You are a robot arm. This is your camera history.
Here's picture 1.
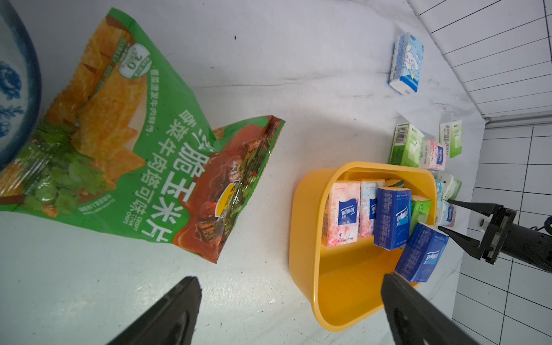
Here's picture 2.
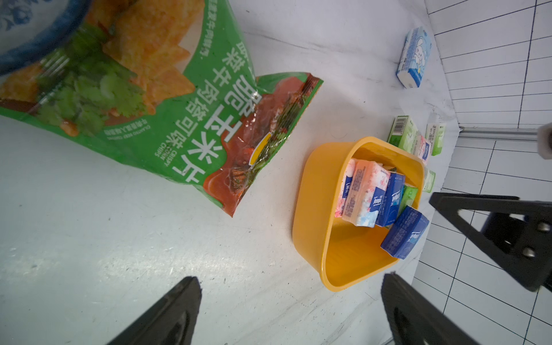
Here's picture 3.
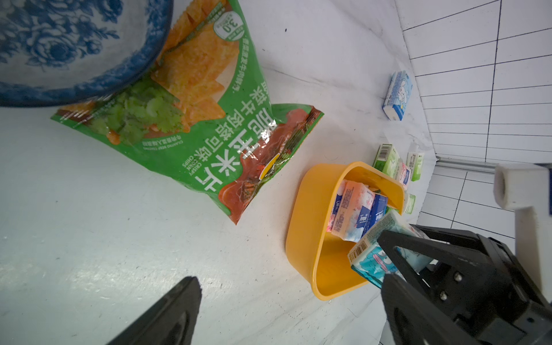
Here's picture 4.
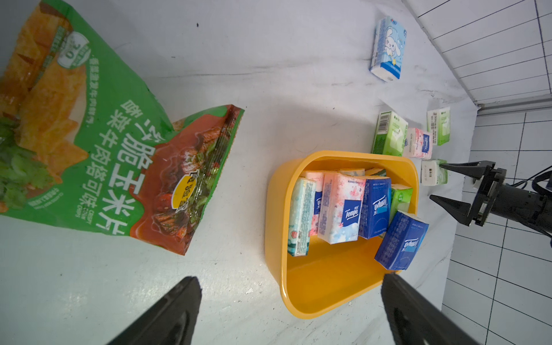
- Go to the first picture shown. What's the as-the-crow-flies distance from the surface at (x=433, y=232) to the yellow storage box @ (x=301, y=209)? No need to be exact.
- 182 mm
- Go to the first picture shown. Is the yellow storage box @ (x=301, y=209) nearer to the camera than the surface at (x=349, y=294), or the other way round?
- the yellow storage box @ (x=301, y=209)
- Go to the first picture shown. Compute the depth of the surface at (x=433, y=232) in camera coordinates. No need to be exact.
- 250 mm
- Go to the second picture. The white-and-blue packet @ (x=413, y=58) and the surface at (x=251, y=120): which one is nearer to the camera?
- the surface at (x=251, y=120)
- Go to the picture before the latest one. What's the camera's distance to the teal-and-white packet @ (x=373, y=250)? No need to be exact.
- 187 mm
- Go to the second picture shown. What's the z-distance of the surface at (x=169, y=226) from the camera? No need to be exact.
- 156 mm
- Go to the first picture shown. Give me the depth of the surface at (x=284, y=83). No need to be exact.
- 216 mm
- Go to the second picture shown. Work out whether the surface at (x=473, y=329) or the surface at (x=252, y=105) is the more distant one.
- the surface at (x=473, y=329)
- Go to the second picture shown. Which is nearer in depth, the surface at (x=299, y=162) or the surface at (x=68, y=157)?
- the surface at (x=68, y=157)
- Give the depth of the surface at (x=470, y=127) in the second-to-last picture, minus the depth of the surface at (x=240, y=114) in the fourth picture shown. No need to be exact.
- 417 mm
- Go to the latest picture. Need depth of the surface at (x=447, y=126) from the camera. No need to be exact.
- 426 mm
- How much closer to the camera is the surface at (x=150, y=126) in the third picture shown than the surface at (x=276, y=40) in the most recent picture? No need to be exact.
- 96 mm
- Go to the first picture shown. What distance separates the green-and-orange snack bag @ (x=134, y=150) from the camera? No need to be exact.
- 111 mm
